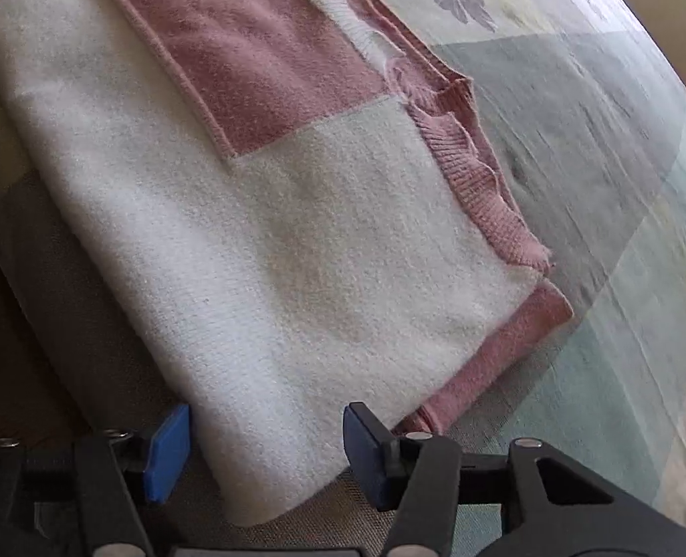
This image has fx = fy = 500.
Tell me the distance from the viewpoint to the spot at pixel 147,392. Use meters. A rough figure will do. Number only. 0.17
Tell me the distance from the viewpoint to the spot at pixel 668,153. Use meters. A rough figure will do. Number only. 0.67
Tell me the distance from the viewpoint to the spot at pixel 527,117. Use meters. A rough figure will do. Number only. 0.42
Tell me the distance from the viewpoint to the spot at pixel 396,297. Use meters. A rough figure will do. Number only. 0.23
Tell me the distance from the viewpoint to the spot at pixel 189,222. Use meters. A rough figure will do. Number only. 0.18
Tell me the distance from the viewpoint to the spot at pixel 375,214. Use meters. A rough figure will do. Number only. 0.25
